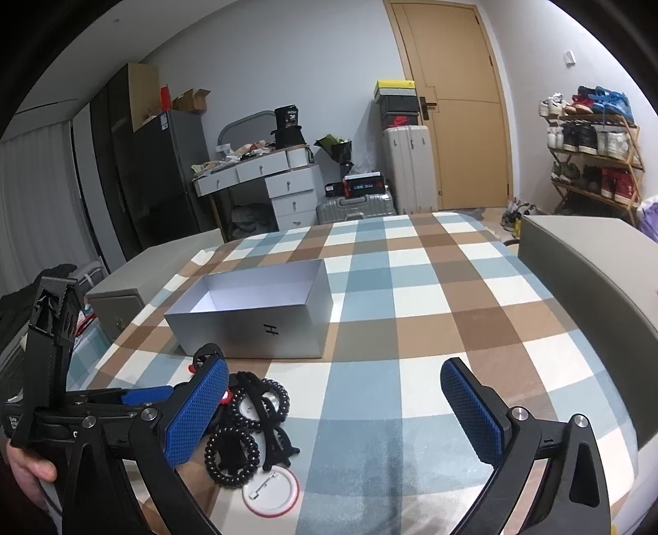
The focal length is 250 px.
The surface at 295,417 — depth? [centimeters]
The depth is 18.5 centimeters.
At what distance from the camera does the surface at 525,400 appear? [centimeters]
Roughly 14.5 centimeters from the viewpoint.
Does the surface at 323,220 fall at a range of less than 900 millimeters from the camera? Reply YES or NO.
NO
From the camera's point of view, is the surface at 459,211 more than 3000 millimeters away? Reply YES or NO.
NO
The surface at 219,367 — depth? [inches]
3.9 inches.
